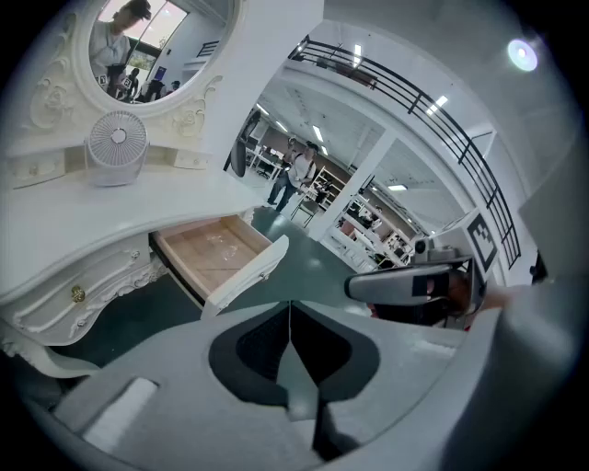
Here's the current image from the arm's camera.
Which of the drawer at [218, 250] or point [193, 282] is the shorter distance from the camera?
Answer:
point [193, 282]
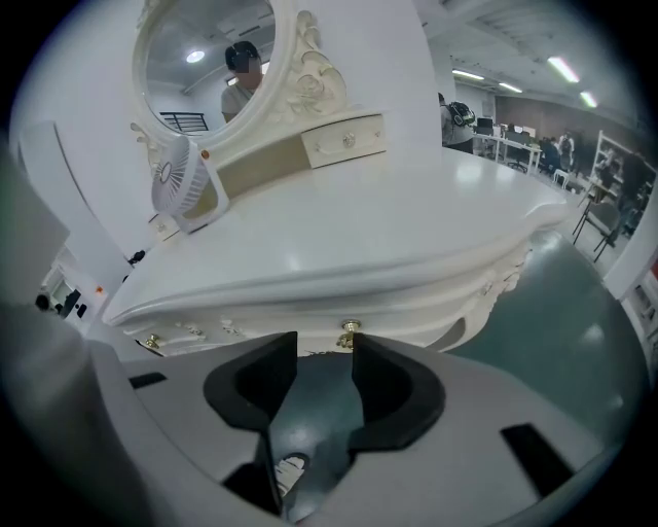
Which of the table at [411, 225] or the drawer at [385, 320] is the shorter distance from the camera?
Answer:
table
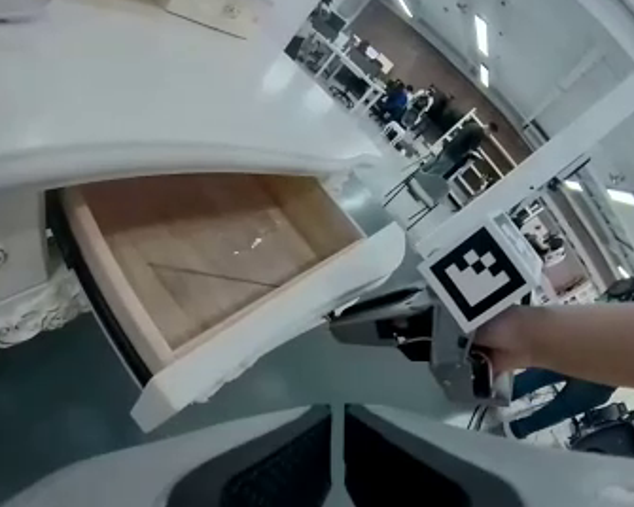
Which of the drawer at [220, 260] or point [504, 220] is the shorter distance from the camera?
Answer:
point [504, 220]
